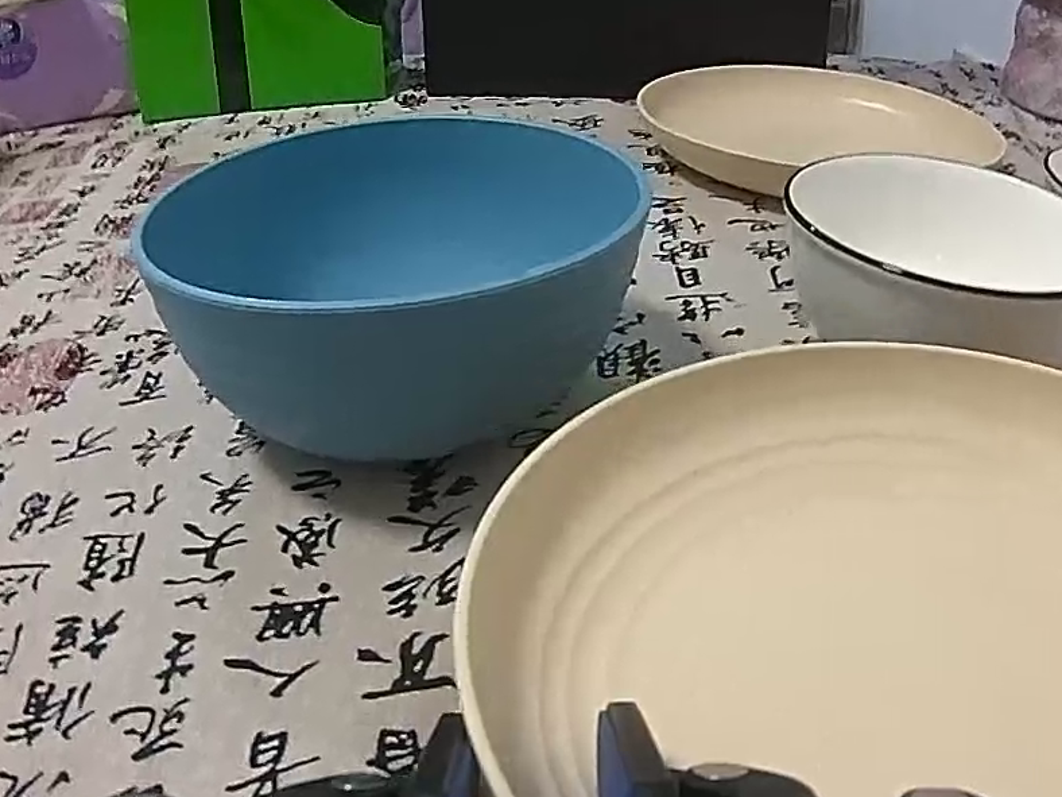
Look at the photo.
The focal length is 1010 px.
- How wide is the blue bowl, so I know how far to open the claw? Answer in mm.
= 129
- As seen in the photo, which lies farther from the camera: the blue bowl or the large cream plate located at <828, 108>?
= large cream plate
